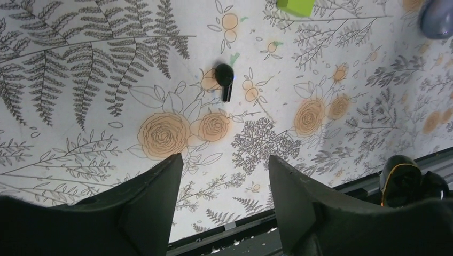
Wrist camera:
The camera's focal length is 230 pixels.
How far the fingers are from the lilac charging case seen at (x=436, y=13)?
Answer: roughly 278 millimeters
